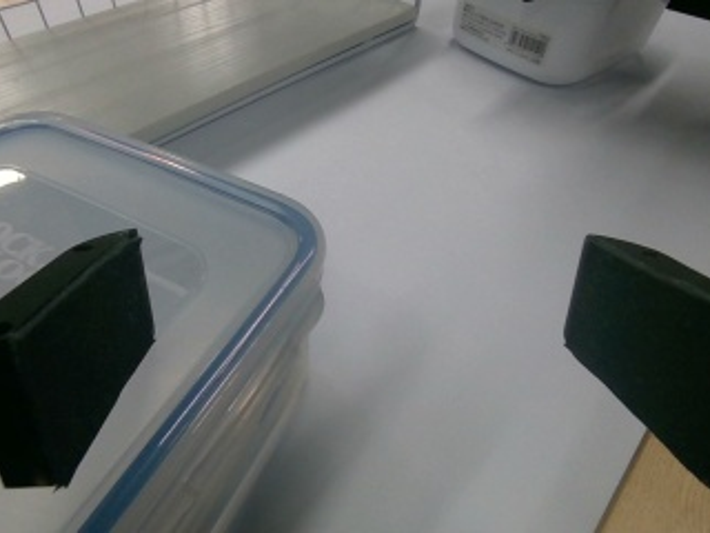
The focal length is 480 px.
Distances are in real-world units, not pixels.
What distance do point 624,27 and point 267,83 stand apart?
0.744 feet

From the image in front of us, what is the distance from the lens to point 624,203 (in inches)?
9.90

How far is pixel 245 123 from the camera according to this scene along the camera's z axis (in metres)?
0.276

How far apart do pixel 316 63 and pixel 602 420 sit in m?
0.257

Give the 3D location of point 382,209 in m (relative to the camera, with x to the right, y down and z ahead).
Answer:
(0.013, -0.027, 0.234)

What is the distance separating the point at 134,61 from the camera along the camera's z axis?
28.6 cm

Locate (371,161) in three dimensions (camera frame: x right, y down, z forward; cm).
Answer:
(0.9, -5.7, 26.0)

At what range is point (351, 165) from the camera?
0.840 feet

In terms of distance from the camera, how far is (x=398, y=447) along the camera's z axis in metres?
0.157

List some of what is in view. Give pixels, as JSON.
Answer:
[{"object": "blue-edged lid", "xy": [234, 343]}]

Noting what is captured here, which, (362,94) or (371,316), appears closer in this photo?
(371,316)

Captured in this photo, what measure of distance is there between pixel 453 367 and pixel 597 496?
5.8 centimetres

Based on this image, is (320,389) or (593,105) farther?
(593,105)

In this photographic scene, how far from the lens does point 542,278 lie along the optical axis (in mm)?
212

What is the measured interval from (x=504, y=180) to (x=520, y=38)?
0.124 meters

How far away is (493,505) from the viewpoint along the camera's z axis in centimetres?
14.7

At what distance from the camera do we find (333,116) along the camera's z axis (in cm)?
28.6

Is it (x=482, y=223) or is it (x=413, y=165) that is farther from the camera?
(x=413, y=165)
